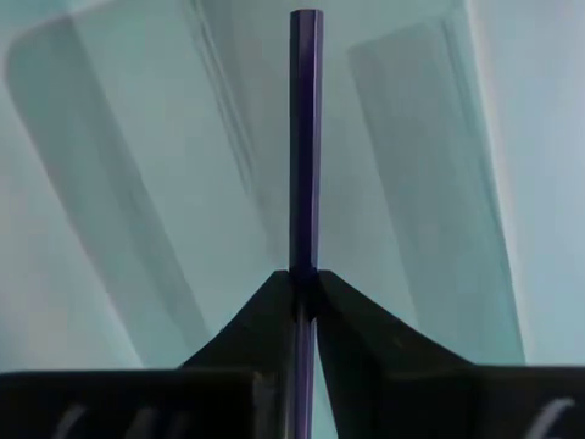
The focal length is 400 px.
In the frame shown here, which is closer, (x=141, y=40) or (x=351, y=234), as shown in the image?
(x=141, y=40)

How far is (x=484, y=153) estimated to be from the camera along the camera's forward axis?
16.3cm

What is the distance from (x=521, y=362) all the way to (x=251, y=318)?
173 mm

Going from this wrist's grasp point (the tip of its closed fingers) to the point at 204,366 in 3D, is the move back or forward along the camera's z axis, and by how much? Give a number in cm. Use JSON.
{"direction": "back", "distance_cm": 5.3}

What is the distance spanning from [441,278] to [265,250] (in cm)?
7.9

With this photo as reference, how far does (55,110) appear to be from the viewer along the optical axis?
5.55 inches

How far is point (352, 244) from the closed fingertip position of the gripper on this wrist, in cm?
6.3

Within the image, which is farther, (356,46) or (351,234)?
(351,234)

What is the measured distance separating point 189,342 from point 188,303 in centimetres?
1.9

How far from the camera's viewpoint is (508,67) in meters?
0.154

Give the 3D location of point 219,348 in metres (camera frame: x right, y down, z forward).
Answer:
(-0.012, 0.021, 0.063)

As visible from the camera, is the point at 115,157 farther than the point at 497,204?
No

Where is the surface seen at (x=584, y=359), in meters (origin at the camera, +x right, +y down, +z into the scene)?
(0.139, 0.067, 0.195)

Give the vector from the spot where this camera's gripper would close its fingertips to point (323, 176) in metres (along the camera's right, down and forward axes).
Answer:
(0.008, -0.036, 0.049)

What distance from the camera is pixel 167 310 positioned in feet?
0.551

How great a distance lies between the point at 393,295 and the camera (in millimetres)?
177

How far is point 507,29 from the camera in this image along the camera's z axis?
14.9 centimetres

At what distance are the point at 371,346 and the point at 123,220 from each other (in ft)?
0.401

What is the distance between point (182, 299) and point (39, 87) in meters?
0.099

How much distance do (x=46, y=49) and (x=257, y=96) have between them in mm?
77

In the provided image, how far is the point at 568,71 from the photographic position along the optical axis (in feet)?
0.513

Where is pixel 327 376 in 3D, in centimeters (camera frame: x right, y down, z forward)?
(0.8, 3.6, 9.1)

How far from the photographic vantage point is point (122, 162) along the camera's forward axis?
0.149 m

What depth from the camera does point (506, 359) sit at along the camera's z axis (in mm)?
192

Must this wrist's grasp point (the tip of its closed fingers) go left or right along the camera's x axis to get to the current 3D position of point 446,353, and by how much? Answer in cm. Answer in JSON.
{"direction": "right", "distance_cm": 2.1}
